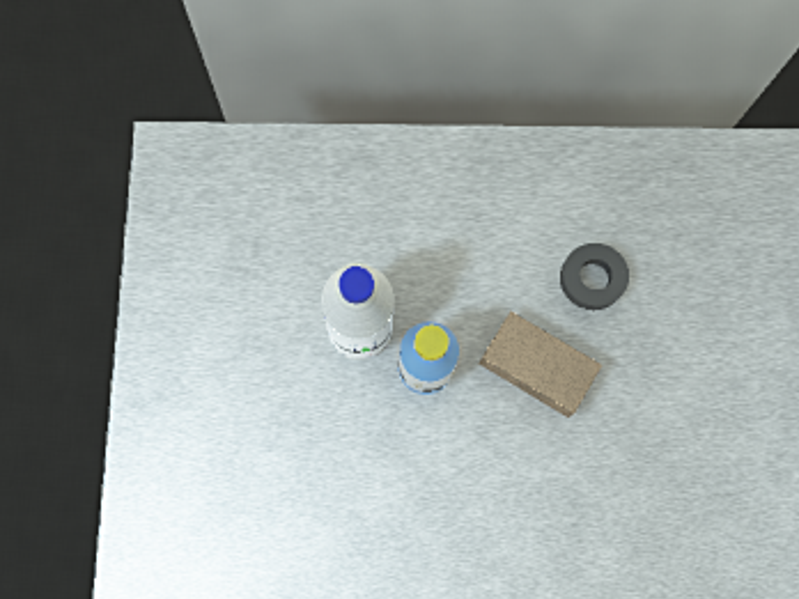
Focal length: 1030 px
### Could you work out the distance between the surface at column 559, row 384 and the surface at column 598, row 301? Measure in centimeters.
roughly 9.9 cm

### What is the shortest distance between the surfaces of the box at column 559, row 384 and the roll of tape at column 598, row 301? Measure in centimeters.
roughly 4.9 cm

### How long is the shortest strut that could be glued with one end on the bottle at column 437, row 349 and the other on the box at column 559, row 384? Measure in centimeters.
roughly 2.6 cm

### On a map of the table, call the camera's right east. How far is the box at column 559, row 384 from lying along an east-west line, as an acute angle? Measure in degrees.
roughly 32 degrees

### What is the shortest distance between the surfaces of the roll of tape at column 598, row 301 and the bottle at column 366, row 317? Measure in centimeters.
roughly 17.8 cm

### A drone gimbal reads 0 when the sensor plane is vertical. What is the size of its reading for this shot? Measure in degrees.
roughly 76 degrees

